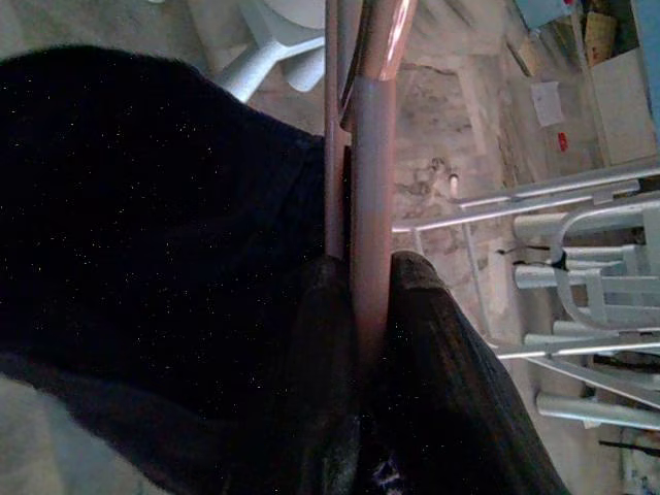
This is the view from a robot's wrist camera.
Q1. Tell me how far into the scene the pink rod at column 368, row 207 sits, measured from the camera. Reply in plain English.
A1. Approximately 6.7 cm.

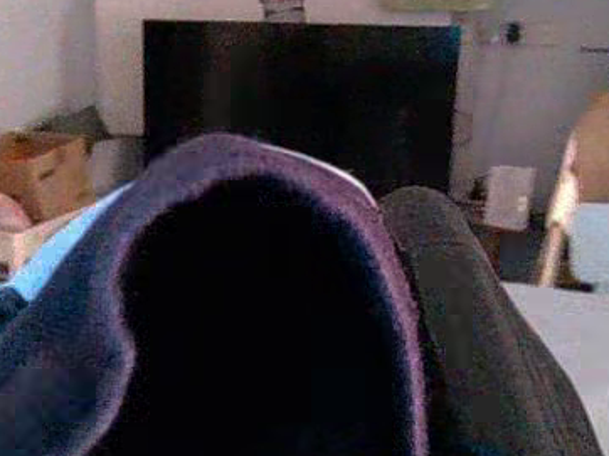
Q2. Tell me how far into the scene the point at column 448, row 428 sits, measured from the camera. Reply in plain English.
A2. Approximately 6.2 cm.

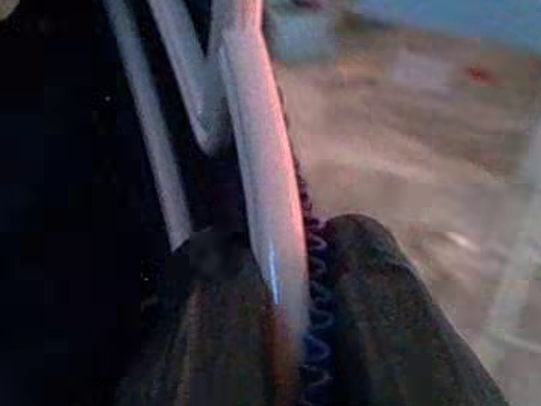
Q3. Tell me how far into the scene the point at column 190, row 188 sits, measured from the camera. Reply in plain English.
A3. Approximately 11.0 cm.

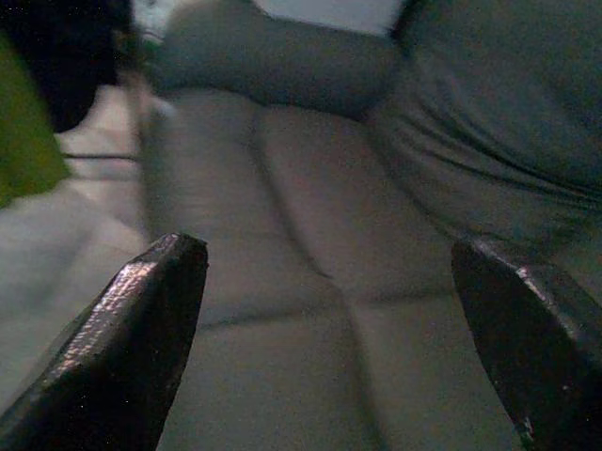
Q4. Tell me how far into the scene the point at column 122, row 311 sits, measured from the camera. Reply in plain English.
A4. Approximately 6.3 cm.

